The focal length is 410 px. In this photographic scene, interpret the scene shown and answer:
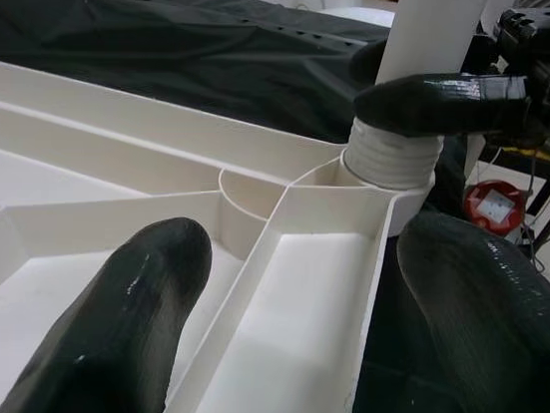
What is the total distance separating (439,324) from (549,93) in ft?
0.48

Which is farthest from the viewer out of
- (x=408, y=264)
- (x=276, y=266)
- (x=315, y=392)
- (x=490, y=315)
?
(x=276, y=266)

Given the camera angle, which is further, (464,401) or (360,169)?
(360,169)

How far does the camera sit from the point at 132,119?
0.797 ft

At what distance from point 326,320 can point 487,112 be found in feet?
0.40

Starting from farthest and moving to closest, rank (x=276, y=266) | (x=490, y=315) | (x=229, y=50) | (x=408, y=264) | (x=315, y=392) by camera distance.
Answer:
1. (x=229, y=50)
2. (x=276, y=266)
3. (x=315, y=392)
4. (x=408, y=264)
5. (x=490, y=315)

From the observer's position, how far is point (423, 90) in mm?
186

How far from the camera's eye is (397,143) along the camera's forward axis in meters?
0.21

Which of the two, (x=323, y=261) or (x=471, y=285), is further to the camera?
(x=323, y=261)

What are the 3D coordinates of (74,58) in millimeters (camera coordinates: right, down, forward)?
(-176, -130, 351)

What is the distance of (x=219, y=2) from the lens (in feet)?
1.87

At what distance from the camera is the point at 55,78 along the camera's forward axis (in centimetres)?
25.1

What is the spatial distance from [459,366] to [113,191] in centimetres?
21.5

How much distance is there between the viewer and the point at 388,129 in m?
0.20

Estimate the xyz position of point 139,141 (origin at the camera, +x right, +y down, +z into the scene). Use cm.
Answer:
(-8.1, -3.9, 24.1)

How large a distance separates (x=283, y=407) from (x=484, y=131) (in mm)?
154

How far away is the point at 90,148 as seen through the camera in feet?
0.79

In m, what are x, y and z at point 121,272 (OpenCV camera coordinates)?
(-0.026, 0.011, 0.068)

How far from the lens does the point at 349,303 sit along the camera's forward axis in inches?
6.80

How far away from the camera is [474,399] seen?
2.70 inches

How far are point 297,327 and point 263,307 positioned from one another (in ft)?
0.06

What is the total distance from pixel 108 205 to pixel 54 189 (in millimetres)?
61

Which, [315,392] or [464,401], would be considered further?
[315,392]
